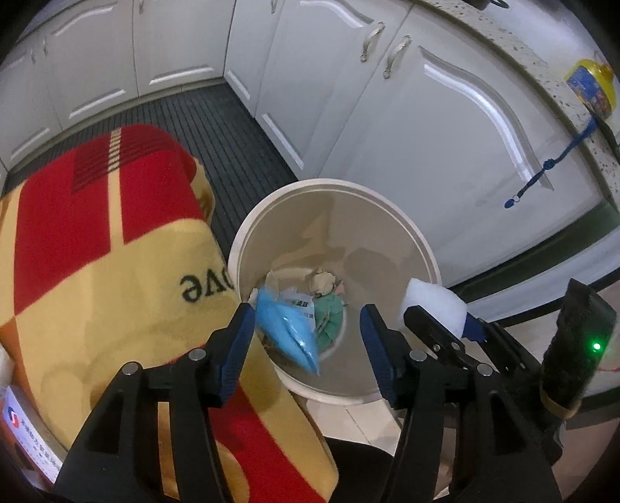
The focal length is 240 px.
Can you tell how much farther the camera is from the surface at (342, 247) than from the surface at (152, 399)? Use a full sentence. Along the depth axis, the surface at (342, 247) lies beyond the surface at (152, 399) by 35.5cm.
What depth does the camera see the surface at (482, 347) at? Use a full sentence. The z-distance from the camera to the surface at (482, 347) is 15.6cm.
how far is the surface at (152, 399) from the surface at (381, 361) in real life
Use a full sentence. Taking depth into account, the surface at (381, 361) and the surface at (152, 399) are 9.0cm apart.
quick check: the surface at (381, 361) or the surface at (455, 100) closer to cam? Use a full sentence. In the depth comparison of the surface at (381, 361) and the surface at (455, 100), the closer one is the surface at (381, 361).
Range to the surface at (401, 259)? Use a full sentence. The z-distance from the camera to the surface at (401, 259) is 34.0cm.
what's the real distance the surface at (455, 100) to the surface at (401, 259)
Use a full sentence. The straight-line distance between the surface at (455, 100) and the surface at (401, 259) is 28.9cm.
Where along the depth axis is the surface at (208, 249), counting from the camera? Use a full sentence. By my estimate, the surface at (208, 249) is 15.6cm from the camera.
